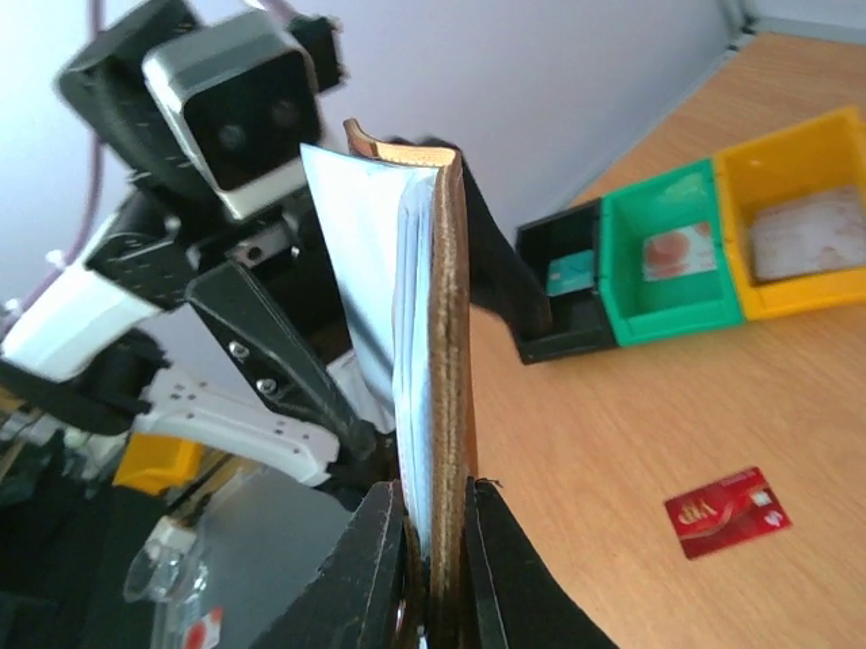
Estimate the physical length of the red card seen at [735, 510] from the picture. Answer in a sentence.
The estimate for the length of the red card seen at [735, 510] is 8.3 cm.

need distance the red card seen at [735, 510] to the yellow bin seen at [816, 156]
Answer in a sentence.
The actual distance between the red card seen at [735, 510] and the yellow bin seen at [816, 156] is close to 34.6 cm.

